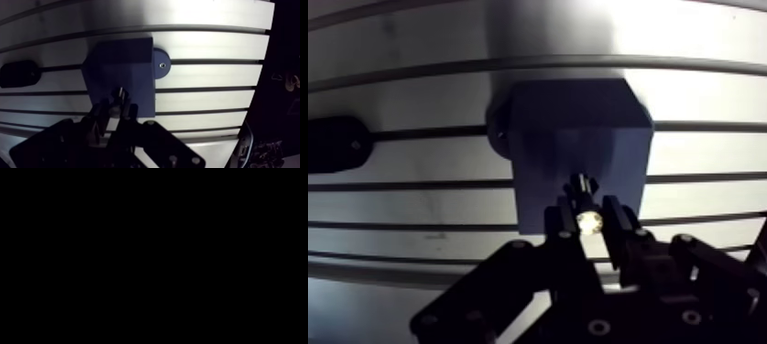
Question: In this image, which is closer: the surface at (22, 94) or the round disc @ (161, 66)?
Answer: the round disc @ (161, 66)

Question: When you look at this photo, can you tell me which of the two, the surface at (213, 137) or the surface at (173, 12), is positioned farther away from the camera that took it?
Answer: the surface at (213, 137)

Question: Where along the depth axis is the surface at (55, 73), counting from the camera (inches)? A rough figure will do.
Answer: approx. 10 in

